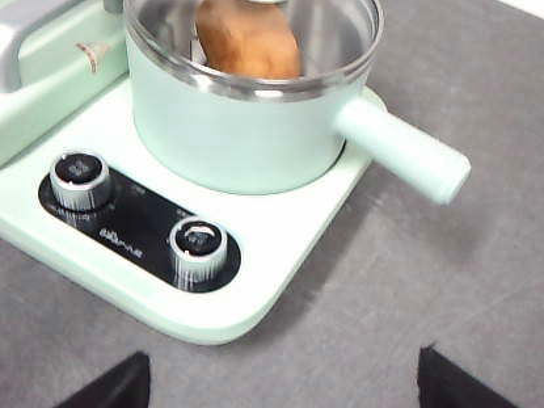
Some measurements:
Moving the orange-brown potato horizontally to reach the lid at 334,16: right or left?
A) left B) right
B
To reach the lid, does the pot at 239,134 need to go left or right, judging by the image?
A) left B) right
B
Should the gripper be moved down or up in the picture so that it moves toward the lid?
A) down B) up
B
